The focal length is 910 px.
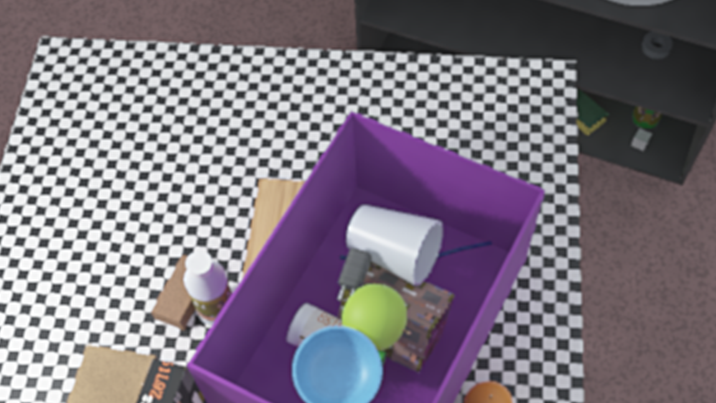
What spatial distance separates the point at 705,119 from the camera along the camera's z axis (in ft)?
6.602

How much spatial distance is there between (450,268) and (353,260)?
7.35 inches

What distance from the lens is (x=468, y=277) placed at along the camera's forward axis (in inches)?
47.45

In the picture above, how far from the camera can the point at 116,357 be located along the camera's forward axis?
1129mm

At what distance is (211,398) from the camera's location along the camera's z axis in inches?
41.43

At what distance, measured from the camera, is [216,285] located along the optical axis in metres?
1.104

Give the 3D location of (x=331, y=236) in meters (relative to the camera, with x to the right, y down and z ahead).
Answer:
(-0.036, 0.048, 1.246)

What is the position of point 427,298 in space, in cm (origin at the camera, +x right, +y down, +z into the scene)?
(8.4, 11.9, 110.4)

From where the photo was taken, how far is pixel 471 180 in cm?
113.0

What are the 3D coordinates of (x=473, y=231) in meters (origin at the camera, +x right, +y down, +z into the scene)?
(0.155, 0.041, 1.226)

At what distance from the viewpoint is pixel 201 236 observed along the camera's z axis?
1256 mm

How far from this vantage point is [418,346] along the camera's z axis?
3.553 feet

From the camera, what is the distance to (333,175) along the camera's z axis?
116.9 cm
